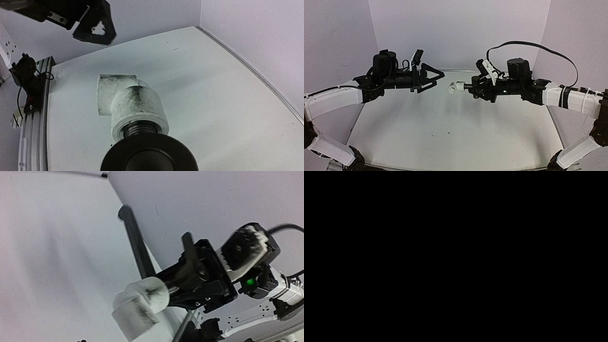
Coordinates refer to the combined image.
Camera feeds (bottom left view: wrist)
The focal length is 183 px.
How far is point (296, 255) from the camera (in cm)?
58.9
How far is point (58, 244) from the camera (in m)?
0.41
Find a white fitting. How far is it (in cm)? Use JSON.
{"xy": [137, 306], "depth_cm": 16.3}
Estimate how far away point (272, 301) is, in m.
0.49
